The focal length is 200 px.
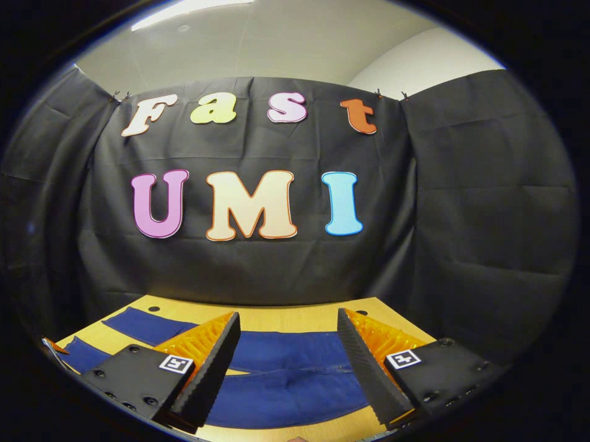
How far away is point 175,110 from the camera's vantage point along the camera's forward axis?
68.1 centimetres

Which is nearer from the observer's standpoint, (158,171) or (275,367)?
(275,367)

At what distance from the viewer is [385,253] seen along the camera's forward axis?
86.4 cm

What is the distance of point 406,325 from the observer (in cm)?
52.3

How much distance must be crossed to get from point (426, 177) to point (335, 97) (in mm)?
666

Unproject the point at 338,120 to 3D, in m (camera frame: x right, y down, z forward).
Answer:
(0.215, -0.550, 0.817)

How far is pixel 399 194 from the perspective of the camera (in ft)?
2.900

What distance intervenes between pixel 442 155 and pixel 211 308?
133.9cm

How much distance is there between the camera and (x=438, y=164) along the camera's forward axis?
750 mm

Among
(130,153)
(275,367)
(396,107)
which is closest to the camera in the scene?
(275,367)

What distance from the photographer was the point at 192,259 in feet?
2.314

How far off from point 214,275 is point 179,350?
0.713 m

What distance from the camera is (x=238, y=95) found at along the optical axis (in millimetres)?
737

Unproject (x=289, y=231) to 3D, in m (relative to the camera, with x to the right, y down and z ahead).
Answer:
(-0.022, 0.047, 0.756)

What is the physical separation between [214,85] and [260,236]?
910 mm

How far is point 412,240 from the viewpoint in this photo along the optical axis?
0.903 meters

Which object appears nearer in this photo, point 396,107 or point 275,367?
point 275,367

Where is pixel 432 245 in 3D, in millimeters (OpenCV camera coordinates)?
(698, 136, 807)

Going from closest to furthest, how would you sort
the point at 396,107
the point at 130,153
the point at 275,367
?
the point at 275,367 → the point at 130,153 → the point at 396,107

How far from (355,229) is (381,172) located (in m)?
0.339

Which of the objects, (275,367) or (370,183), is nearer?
(275,367)

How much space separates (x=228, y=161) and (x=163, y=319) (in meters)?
0.748

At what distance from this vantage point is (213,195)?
0.717 metres
